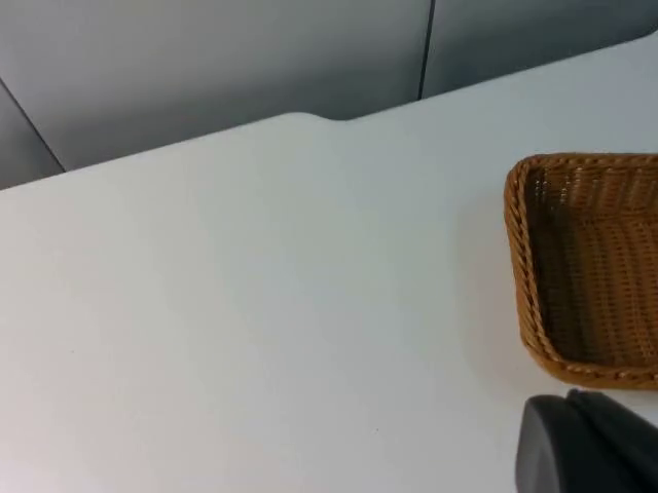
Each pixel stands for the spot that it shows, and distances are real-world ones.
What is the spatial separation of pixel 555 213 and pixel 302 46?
29.2 cm

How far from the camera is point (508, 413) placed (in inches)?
18.93

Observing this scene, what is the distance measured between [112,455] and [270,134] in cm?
32.8

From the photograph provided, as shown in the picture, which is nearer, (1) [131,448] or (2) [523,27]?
(1) [131,448]

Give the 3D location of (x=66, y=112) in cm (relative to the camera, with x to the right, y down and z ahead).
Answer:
(-26.1, -14.2, 62.2)

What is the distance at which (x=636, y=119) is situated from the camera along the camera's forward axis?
617mm

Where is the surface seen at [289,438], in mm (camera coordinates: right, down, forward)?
(-33, 137, 479)

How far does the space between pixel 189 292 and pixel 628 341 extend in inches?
14.24

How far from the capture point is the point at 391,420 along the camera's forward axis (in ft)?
1.59

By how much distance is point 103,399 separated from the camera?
19.75 inches

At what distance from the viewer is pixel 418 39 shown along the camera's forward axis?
66.2 cm

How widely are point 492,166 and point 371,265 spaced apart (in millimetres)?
156

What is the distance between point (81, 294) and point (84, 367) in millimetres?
69

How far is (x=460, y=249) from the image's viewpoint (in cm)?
55.4

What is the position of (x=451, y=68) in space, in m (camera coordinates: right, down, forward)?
(0.131, -0.209, 0.699)

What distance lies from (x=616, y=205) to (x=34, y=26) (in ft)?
1.70

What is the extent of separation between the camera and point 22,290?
55.5 centimetres

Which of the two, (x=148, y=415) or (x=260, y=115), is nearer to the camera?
(x=148, y=415)

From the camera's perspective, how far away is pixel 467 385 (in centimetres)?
49.6

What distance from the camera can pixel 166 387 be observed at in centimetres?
50.3
